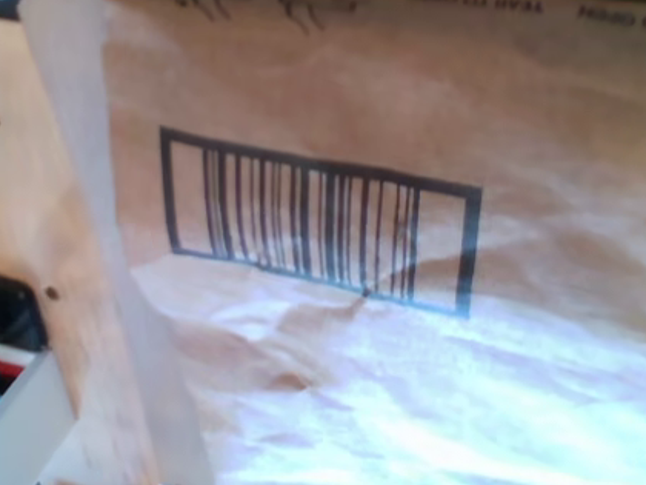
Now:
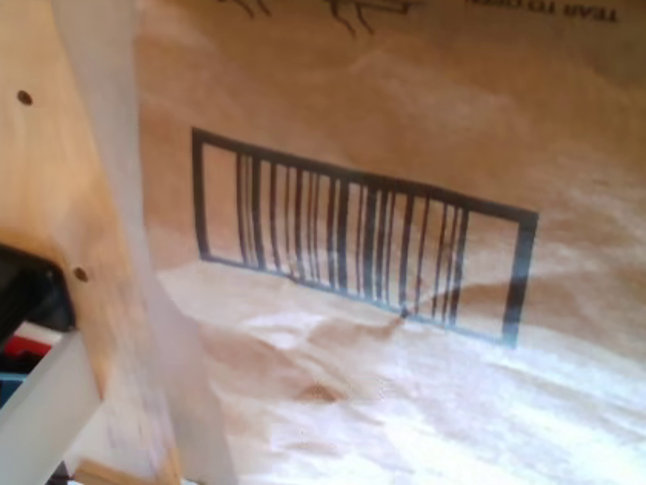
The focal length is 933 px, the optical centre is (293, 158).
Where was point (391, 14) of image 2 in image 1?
[340, 12]
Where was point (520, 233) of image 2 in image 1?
[467, 207]
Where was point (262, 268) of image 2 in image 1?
[230, 258]
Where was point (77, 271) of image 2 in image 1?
[48, 290]
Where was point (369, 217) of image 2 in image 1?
[329, 202]
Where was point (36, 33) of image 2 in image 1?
[2, 55]
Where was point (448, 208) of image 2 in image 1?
[400, 188]
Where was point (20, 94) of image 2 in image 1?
out of view
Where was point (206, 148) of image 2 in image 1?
[174, 145]
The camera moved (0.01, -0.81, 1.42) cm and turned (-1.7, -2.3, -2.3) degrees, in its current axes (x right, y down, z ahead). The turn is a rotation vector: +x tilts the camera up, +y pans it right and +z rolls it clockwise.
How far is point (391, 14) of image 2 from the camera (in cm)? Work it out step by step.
Same point in image 1: (340, 12)
Lens distortion: small
Corrected for the turn = (340, 12) rotated by (1.7, 2.3, 2.3) degrees = (384, -14)
Parallax in y = -14 - 14 = -28 px
Pixels from centre = -14 - 158 = -172 px
Depth = (focal length * move down - pixels from centre * move ahead) / parallax = (933 * (-0.81) - (-172) * 1.42) / (-28) = (-755.73 - (-244.24)) / (-28) = -511.49 / (-28) = 18.3 cm
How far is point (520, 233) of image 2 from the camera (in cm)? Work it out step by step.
Same point in image 1: (467, 207)
Lens distortion: small
Corrected for the turn = (467, 207) rotated by (1.7, 2.3, 2.3) degrees = (504, 187)
Parallax in y = 187 - 233 = -46 px
Pixels from centre = 187 - 158 = 29 px
Depth = (focal length * move down - pixels from centre * move ahead) / parallax = (933 * (-0.81) - 29 * 1.42) / (-46) = (-755.73 - 41.18) / (-46) = -796.91 / (-46) = 17.3 cm
